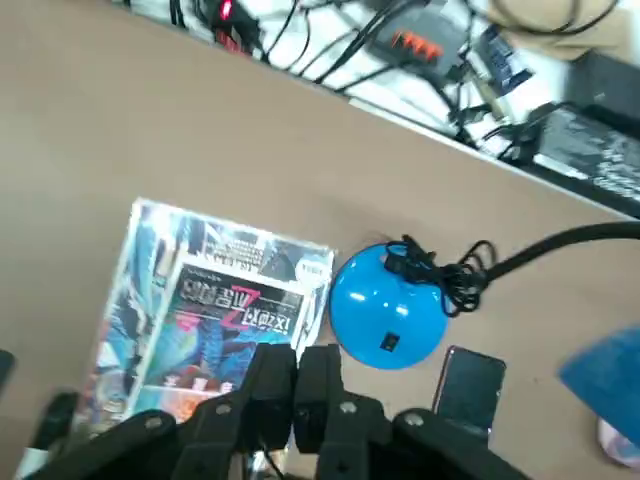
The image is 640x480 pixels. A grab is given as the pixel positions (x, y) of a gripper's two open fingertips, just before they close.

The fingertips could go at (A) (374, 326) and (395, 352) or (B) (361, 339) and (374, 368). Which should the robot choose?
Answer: A

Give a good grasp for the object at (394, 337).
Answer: [[369, 333], [400, 345]]

